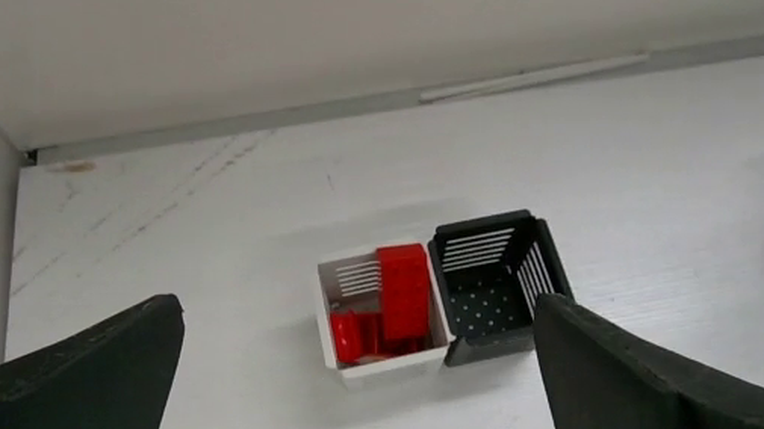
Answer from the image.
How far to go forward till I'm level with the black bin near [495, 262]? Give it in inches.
8.4 in.
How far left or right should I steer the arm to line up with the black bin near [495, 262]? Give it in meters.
Right by 0.105 m.
